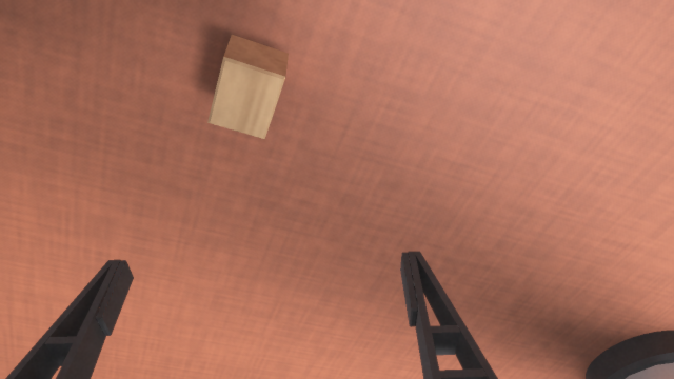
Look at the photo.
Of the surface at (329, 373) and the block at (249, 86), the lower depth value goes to the block at (249, 86).
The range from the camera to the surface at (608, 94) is 8.9 inches.
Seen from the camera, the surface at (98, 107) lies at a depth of 8.7 inches.
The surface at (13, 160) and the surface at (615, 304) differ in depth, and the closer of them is the surface at (13, 160).
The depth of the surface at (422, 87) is 8.7 inches.
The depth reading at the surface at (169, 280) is 11.7 inches.
